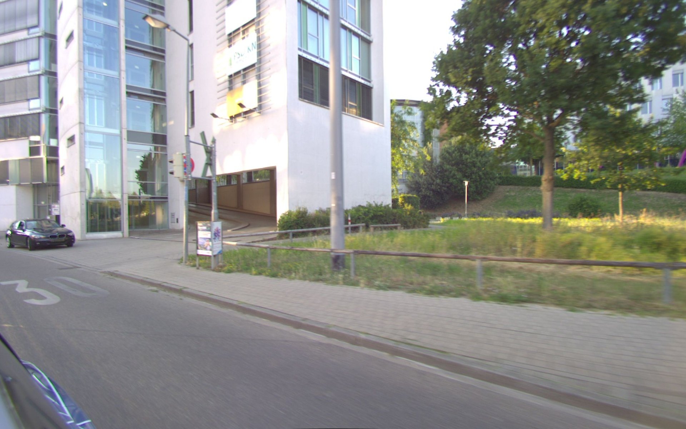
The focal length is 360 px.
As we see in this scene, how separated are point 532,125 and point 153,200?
81.8 ft

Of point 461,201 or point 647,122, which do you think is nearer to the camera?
point 647,122

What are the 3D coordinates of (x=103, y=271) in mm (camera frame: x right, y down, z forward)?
(-6948, 1660, 10551)

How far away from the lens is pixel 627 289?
5.51 meters

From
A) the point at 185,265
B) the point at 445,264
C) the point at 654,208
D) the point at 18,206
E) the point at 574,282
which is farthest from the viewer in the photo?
the point at 654,208

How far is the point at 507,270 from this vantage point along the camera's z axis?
7.50 metres

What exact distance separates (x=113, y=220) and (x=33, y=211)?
14186mm

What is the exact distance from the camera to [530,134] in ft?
47.1

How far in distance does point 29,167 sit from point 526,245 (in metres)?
38.6

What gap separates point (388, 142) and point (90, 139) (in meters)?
21.7

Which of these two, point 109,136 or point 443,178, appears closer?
point 109,136

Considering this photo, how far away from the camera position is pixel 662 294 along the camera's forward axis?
5351 millimetres

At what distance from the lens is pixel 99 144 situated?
100ft

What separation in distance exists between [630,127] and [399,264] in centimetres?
848

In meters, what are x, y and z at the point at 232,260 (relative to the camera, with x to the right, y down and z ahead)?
(-2.97, 1.30, 10.05)

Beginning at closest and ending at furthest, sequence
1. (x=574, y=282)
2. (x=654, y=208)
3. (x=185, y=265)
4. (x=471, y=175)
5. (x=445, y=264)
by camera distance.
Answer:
(x=574, y=282)
(x=445, y=264)
(x=185, y=265)
(x=654, y=208)
(x=471, y=175)

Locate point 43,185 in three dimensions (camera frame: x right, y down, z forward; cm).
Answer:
(-2519, -233, 3052)

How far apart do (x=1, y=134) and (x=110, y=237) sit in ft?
63.7

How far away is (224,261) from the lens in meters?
10.2

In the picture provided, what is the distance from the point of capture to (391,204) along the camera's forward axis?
25303mm

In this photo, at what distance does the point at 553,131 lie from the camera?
41.9 ft

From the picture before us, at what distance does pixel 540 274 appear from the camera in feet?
23.7

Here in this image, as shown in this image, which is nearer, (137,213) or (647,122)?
(647,122)
